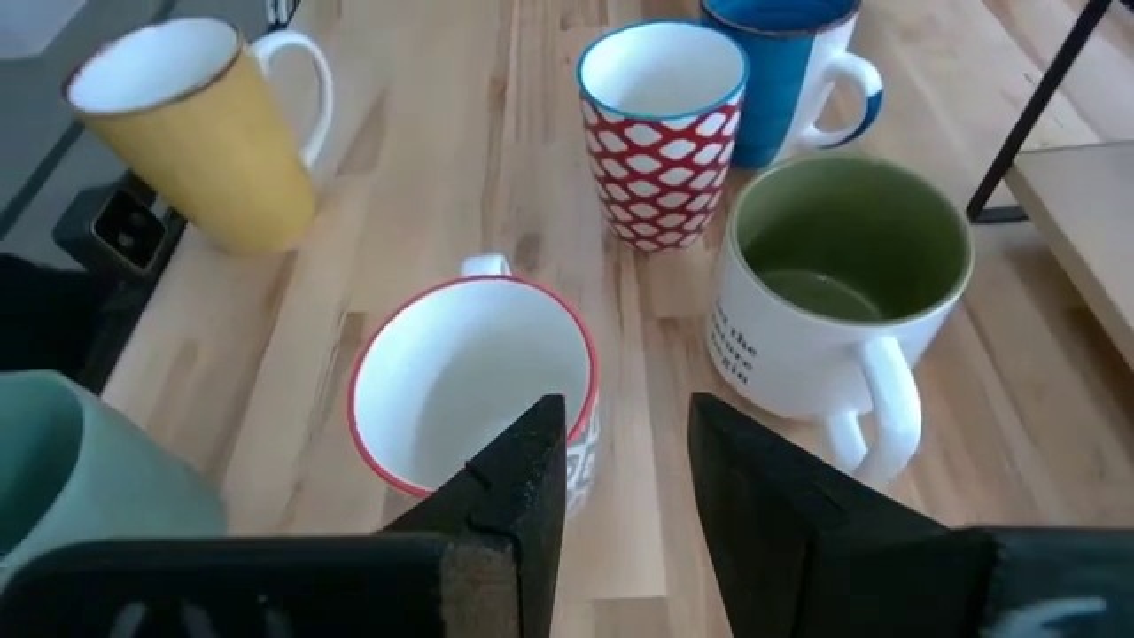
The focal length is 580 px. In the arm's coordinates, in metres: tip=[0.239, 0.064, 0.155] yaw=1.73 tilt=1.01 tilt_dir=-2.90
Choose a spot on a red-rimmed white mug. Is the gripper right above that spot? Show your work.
Red-rimmed white mug: pixel (482, 346)
Where the gripper would land: (648, 600)
Gap right in the image ≈ -0.061 m
Gap up in the image ≈ 0.083 m
Image right, in the arm's axes = (cos(yaw), sin(yaw)) = (cos(1.73), sin(1.73)) = (-0.159, 0.987)
Image up, in the arm's axes = (-sin(yaw), cos(yaw)) = (-0.987, -0.159)
Move = gap right × image right + gap up × image up = -0.061 × (-0.159, 0.987) + 0.083 × (-0.987, -0.159) = (-0.072, -0.073) m
Goal = tip + move = (0.239, 0.064) + (-0.072, -0.073) = (0.167, -0.009) m
Length of the move = √((-0.072)² + (-0.073)²) = 0.103 m
Lined up (within 0.02 m)? 0.103 ≥ 0.02, so no
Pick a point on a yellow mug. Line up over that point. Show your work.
Yellow mug: pixel (167, 61)
Where the gripper would land: (648, 600)
Gap right in the image ≈ -0.263 m
Gap up in the image ≈ 0.274 m
Image right, in the arm's axes = (cos(yaw), sin(yaw)) = (cos(1.73), sin(1.73)) = (-0.159, 0.987)
Image up, in the arm's axes = (-sin(yaw), cos(yaw)) = (-0.987, -0.159)
Move = gap right × image right + gap up × image up = -0.263 × (-0.159, 0.987) + 0.274 × (-0.987, -0.159) = (-0.229, -0.303) m
Goal = tip + move = (0.239, 0.064) + (-0.229, -0.303) = (0.010, -0.239) m
Length of the move = √((-0.229)² + (-0.303)²) = 0.380 m
Already lined up (within 0.02 m)? 0.380 ≥ 0.02, so no
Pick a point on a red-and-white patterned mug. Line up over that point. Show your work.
Red-and-white patterned mug: pixel (663, 70)
Where the gripper would land: (648, 600)
Gap right in the image ≈ 0.027 m
Gap up in the image ≈ 0.252 m
Image right, in the arm's axes = (cos(yaw), sin(yaw)) = (cos(1.73), sin(1.73)) = (-0.159, 0.987)
Image up, in the arm's axes = (-sin(yaw), cos(yaw)) = (-0.987, -0.159)
Move = gap right × image right + gap up × image up = 0.027 × (-0.159, 0.987) + 0.252 × (-0.987, -0.159) = (-0.253, -0.013) m
Goal = tip + move = (0.239, 0.064) + (-0.253, -0.013) = (-0.014, 0.051) m
Length of the move = √((-0.253)² + (-0.013)²) = 0.253 m
Already lined up (within 0.02 m)? 0.253 ≥ 0.02, so no
